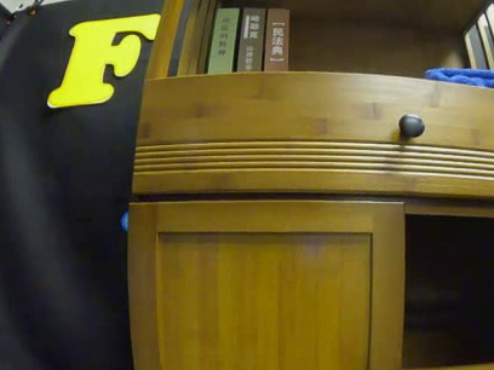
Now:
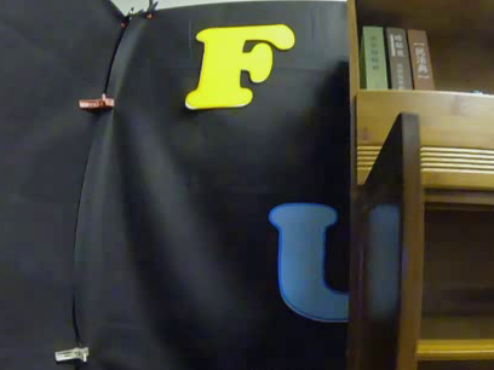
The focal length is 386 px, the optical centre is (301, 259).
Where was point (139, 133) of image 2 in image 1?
[5, 135]
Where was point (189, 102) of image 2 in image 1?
[51, 100]
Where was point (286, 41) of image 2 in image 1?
[154, 31]
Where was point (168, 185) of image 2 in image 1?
[27, 189]
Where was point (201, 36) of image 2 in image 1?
[74, 31]
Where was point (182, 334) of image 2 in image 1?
[44, 345]
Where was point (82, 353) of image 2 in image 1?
out of view
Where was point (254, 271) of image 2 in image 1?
[107, 280]
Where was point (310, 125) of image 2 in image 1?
hidden
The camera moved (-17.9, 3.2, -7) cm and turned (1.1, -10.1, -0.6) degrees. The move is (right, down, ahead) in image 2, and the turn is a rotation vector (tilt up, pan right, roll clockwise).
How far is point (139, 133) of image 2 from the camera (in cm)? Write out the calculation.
Same point in image 1: (5, 135)
Lens distortion: too large to triangulate
Depth ≈ 91.7 cm
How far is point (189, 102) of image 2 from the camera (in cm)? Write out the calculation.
Same point in image 1: (51, 100)
Lens distortion: too large to triangulate
Depth ≈ 92.7 cm
